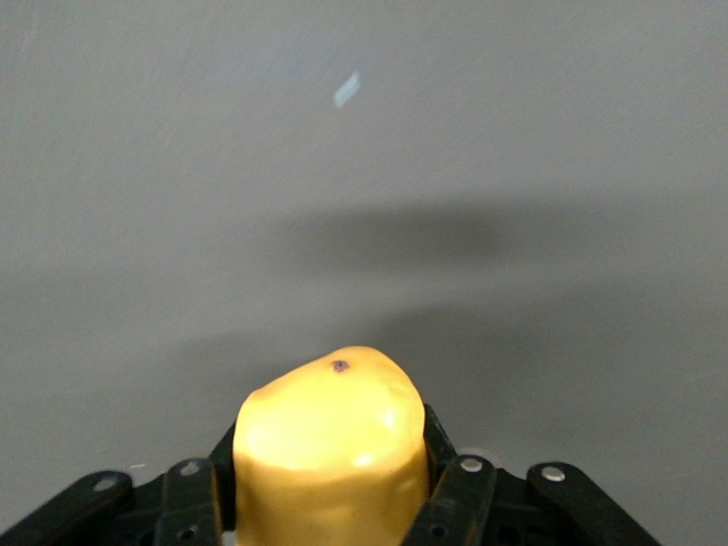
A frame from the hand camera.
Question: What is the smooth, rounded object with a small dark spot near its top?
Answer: Probably a toy fruit or vegetable

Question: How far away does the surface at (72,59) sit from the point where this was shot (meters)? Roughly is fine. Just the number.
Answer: 0.18

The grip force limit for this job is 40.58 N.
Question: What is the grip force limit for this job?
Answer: The grip force limit is 40.58 N.

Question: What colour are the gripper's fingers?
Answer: The gripper's fingers are black.

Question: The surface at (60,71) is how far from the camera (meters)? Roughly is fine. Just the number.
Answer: 0.18

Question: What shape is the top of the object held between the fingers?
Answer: Its top is rounded, like a blunt dome.

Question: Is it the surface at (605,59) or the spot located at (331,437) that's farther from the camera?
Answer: surface at (605,59)

